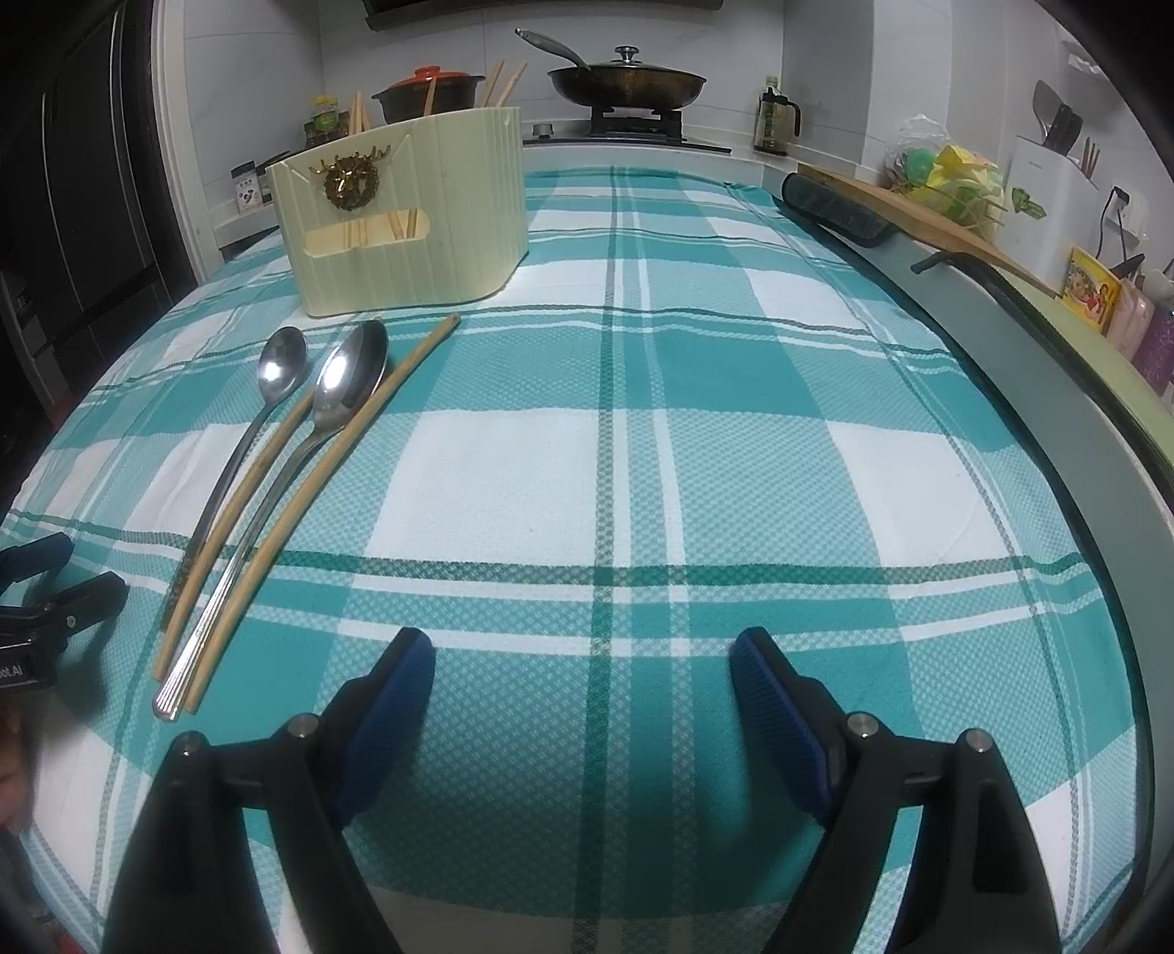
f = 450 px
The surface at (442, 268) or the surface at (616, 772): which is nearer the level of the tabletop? the surface at (616, 772)
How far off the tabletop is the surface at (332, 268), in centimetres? roughly 3.5 centimetres
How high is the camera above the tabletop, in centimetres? roughly 11.4 centimetres
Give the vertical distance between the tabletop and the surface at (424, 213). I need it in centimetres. roughly 6.1 centimetres
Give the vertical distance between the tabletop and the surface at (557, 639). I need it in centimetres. roughly 0.0 centimetres
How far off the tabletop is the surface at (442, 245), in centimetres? roughly 3.9 centimetres
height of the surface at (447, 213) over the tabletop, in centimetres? roughly 5.9 centimetres
